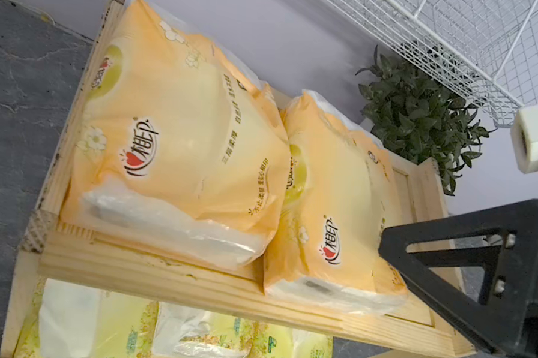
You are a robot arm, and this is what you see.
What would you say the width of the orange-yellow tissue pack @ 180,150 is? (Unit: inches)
4.2
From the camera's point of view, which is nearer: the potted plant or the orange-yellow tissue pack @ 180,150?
orange-yellow tissue pack
